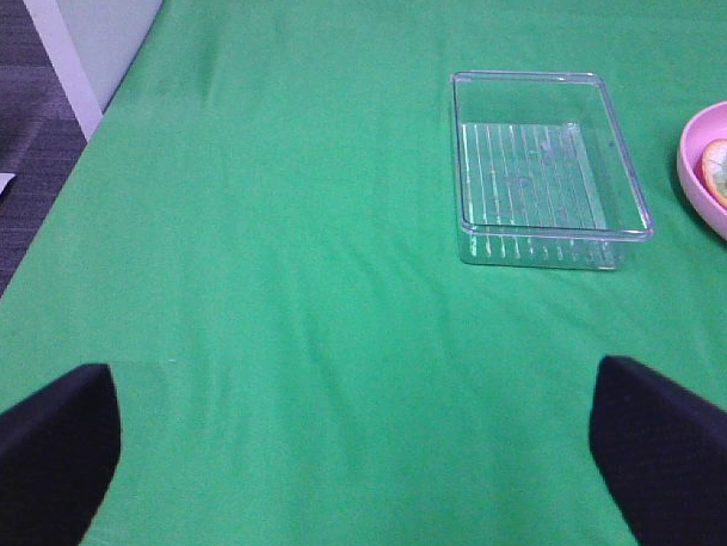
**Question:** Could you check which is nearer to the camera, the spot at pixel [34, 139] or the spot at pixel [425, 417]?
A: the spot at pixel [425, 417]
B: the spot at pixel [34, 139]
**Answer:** A

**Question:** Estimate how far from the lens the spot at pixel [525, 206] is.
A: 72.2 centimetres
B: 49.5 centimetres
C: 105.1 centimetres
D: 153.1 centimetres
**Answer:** B

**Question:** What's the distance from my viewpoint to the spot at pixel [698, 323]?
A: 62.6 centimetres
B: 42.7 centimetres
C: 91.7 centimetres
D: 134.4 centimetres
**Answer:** B

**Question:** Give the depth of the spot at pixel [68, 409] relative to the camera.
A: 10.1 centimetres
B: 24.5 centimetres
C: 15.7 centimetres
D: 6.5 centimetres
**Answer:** A

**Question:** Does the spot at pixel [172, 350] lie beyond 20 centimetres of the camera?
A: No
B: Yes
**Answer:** B

